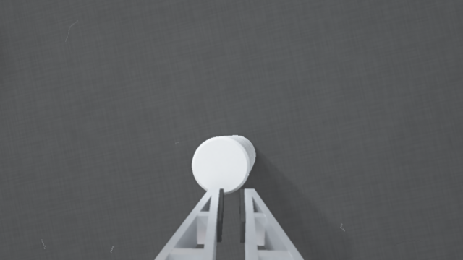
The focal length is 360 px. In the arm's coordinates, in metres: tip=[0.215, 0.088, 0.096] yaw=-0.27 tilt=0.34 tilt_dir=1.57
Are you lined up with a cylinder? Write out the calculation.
Cylinder: at (223, 162)
Going straight down, the gripper lands at: (243, 177)
Offset right in the image ≈ -0.003 m
Offset up in the image ≈ 0.014 m
Image right, in the arm's axes = (cos(yaw), sin(yaw)) = (cos(-0.27), sin(-0.27)) = (0.964, -0.267)
Image up, in the arm's axes = (-sin(yaw), cos(yaw)) = (0.267, 0.964)
Move = offset right * image right + offset up * image up = -0.003 * (0.964, -0.267) + 0.014 * (0.267, 0.964) = (0.001, 0.014) m
Goal = tip + move = (0.215, 0.088) + (0.001, 0.014) = (0.216, 0.102) m
Distance to move = sqrt(0.001^2 + 0.014^2) = 0.014 m
Lined up (within 0.02 m)? 0.014 < 0.02, so yes
